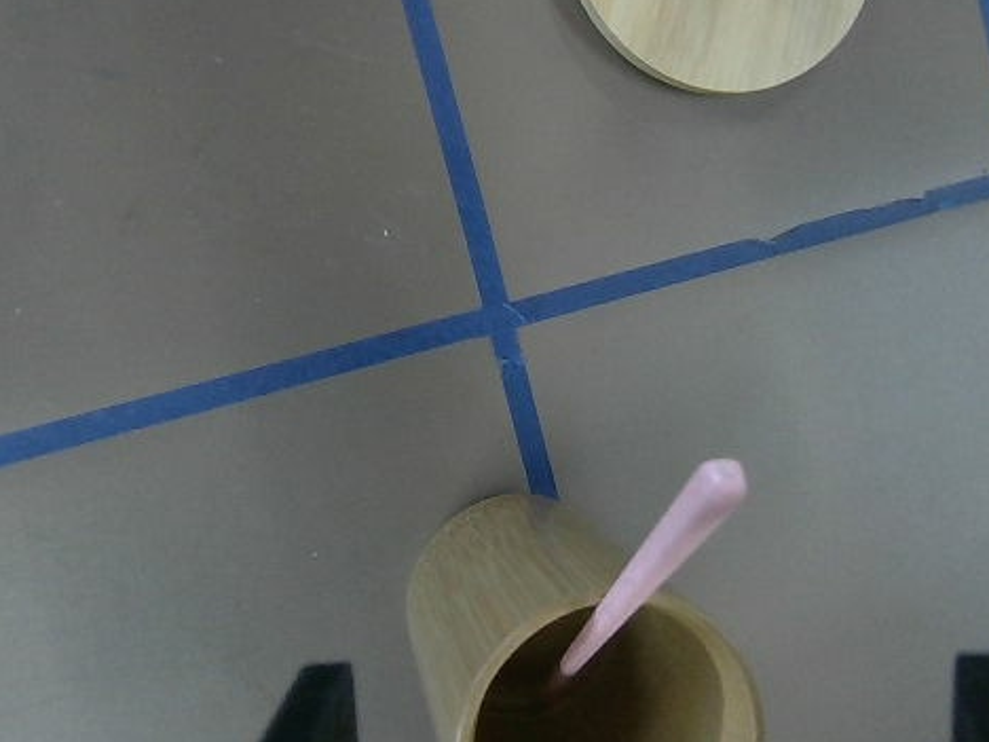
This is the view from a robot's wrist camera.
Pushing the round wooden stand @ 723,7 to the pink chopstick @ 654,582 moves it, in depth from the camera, closer
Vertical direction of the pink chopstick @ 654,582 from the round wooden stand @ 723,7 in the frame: down
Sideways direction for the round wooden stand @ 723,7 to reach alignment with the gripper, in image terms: left.
